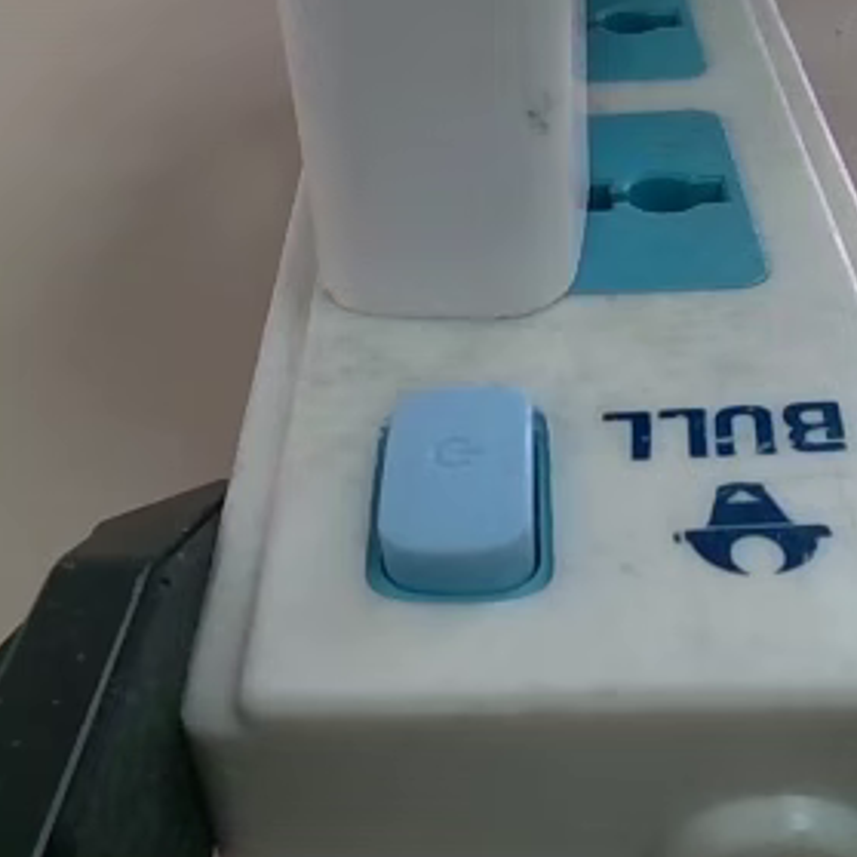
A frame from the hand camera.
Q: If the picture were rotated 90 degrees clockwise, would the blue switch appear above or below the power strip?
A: above
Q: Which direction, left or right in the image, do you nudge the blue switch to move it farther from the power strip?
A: left
